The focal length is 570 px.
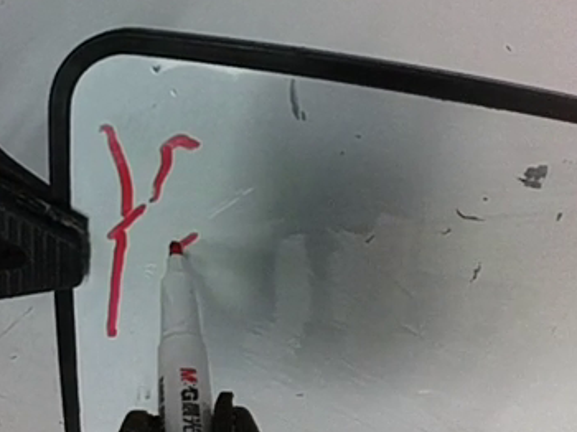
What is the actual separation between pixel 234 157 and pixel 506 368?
0.10 meters

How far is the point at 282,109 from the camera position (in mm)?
127

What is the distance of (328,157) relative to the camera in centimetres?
13.1

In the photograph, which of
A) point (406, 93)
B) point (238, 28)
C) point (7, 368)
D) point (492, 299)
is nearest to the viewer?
point (406, 93)

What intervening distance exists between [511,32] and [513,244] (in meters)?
0.33

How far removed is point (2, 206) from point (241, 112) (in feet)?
0.21

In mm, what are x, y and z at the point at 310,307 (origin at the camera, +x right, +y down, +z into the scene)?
(6, 24, 151)

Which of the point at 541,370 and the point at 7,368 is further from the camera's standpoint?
the point at 7,368

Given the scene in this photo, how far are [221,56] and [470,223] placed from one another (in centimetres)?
7.1

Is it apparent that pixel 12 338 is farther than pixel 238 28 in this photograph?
No

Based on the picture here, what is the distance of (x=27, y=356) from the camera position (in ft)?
0.93

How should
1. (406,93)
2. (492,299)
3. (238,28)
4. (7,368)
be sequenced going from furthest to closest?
(238,28)
(7,368)
(492,299)
(406,93)

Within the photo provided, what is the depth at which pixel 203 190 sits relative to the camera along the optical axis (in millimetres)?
138

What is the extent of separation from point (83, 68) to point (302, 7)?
0.32m

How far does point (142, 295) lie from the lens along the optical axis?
15.3 cm

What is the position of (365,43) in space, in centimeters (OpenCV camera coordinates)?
(5.8, -12.2, 39.6)

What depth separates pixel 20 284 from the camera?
0.14 metres

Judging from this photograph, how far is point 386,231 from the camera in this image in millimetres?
138

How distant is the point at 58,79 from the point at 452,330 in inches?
4.79

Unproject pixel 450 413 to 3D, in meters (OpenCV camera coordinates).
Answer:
(0.051, 0.060, 0.165)

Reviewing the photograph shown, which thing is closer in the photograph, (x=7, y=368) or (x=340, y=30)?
(x=7, y=368)

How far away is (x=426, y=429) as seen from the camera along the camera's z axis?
0.555ft

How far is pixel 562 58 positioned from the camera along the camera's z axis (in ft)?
1.31
